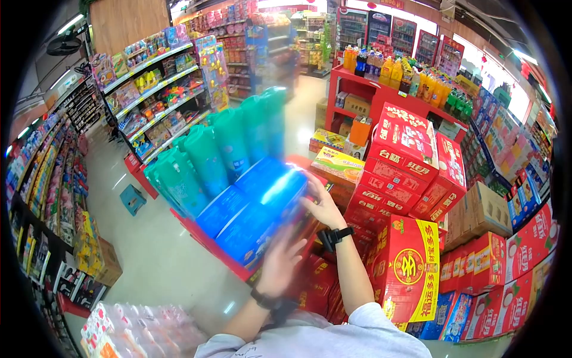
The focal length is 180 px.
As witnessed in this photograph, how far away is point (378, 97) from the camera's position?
60.46 inches

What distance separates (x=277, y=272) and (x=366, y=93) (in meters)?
2.210

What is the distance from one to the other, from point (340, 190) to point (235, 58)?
113.74 inches

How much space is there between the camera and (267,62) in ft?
7.502

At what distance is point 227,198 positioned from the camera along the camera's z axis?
16.77 inches

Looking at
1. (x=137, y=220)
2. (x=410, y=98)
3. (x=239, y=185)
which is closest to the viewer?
(x=239, y=185)

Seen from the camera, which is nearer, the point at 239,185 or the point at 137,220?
the point at 239,185

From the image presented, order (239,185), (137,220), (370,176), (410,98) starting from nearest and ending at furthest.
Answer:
(239,185) → (370,176) → (410,98) → (137,220)

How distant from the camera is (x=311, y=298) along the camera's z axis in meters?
1.004

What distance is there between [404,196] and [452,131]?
76.60 inches

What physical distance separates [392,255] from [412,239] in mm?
103

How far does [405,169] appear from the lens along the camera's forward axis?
1.384ft

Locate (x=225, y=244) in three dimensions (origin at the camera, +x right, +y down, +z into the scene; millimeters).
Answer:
(-127, 138, 354)

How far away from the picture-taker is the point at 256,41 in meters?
2.116

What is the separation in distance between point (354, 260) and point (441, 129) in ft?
7.048

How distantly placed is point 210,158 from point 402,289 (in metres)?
0.589

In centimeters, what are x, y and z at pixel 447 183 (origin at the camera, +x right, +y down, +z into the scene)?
(46.4, 1.3, 37.2)

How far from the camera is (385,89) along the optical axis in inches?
56.95

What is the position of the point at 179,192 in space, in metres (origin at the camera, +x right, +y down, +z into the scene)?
(-0.229, 0.028, 0.344)

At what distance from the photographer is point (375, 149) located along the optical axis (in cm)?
44.1

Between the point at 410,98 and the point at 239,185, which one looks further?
the point at 410,98

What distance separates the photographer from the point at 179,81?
5.002 feet
